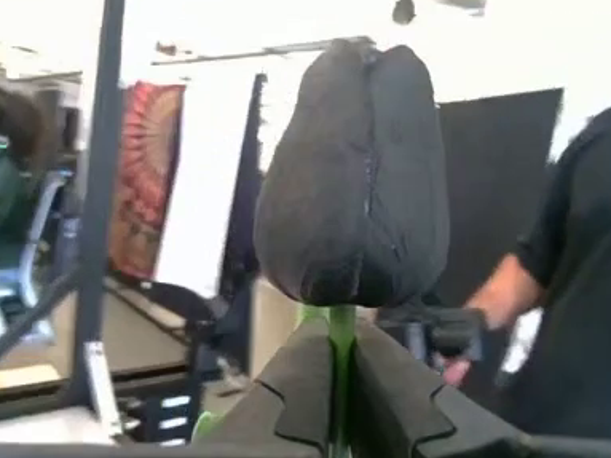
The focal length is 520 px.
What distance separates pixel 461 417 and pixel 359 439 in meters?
0.024

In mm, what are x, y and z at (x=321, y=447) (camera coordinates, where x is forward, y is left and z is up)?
(58, -2, -25)

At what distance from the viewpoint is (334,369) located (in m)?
0.084

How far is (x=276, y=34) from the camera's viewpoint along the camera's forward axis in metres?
3.329

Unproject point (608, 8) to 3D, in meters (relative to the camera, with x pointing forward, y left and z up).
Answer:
(2.695, -1.531, 1.110)

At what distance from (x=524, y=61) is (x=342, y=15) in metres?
1.146

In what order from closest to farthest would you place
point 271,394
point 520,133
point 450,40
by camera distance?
point 271,394
point 520,133
point 450,40

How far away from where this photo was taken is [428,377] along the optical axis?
76 millimetres

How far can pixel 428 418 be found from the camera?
6.3 cm

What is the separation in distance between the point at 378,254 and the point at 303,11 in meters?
3.519

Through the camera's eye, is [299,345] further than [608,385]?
No

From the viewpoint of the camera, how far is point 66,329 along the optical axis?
2.723ft

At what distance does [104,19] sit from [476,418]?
868 mm

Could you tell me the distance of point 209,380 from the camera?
99.0 centimetres

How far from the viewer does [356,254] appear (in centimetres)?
8.7

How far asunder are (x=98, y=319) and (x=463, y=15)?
3.327 meters

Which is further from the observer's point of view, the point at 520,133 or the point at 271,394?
the point at 520,133

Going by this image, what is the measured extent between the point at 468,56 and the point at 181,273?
2.192 metres

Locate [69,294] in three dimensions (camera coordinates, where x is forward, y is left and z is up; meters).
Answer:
(0.813, 0.380, -0.105)

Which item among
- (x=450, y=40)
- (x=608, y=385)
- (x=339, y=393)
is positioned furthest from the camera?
(x=450, y=40)

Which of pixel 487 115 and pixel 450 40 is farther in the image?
pixel 450 40

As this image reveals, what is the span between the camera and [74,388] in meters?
0.812

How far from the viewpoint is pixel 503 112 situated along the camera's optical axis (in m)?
1.956
